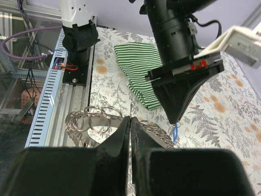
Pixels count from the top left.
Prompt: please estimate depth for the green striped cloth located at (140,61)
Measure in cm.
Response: 60.3 centimeters.

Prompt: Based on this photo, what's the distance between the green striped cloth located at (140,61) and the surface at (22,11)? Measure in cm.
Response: 50.7 centimeters or so.

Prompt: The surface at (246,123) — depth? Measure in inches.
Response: 22.7 inches or so.

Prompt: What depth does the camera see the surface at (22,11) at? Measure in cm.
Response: Maybe 62.3 centimeters.

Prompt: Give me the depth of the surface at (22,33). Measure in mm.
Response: It's roughly 540 millimeters from the lens.

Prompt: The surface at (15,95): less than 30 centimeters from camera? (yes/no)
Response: No

